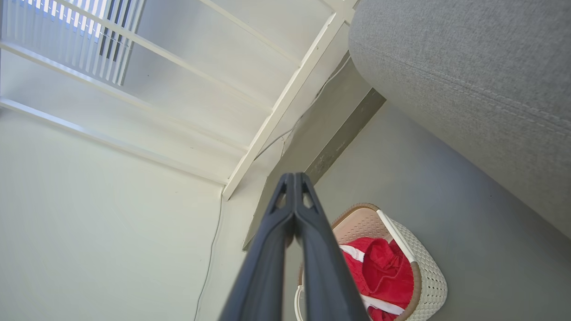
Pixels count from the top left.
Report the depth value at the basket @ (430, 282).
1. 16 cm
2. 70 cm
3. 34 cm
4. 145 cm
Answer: 3
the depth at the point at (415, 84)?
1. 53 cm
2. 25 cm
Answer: 2
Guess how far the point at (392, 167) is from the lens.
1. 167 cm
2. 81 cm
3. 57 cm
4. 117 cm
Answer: 3
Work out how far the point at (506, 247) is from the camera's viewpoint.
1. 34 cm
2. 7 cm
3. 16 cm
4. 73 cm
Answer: 1
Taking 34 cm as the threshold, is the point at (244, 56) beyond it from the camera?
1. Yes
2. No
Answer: 1
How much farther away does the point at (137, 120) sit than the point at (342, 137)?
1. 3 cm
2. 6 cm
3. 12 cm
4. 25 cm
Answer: 3
